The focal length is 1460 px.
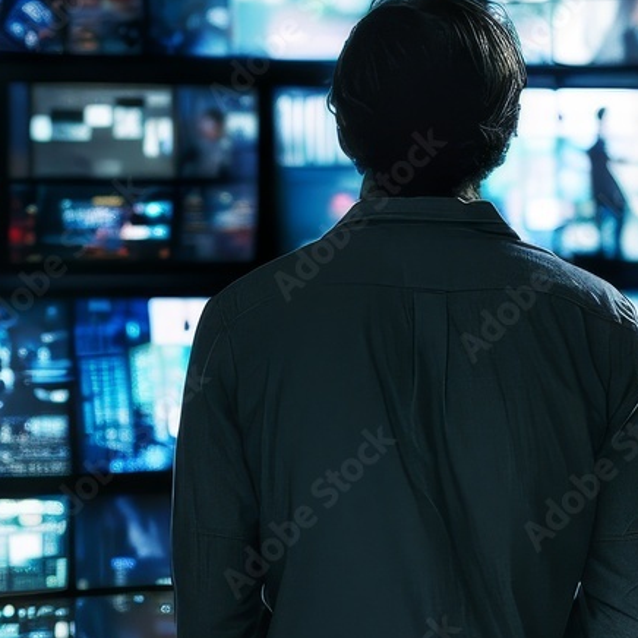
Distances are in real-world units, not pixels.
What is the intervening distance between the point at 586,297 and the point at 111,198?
1.99m

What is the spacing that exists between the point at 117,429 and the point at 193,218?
48 centimetres

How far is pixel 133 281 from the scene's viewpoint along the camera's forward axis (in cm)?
331

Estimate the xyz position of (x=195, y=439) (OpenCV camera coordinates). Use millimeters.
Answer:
(-114, 112, 1380)

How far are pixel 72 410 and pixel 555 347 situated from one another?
6.63 ft

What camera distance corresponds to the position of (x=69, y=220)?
316 centimetres

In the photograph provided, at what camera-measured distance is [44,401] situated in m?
3.17

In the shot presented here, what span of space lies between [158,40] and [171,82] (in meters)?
0.10

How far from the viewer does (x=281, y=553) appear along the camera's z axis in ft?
4.40

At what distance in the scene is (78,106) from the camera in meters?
3.15

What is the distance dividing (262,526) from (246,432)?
92 mm

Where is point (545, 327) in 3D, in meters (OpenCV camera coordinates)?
(0.20, 0.01, 1.31)

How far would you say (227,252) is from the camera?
3.23 m

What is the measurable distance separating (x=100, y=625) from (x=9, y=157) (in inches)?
40.1

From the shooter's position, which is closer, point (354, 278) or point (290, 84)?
point (354, 278)

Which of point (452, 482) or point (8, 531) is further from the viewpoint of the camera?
point (8, 531)

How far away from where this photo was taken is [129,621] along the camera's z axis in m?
3.22

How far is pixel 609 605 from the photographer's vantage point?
4.68ft

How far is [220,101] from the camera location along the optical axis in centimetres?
320

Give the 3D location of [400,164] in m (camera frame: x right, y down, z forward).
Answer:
(0.08, -0.14, 1.35)
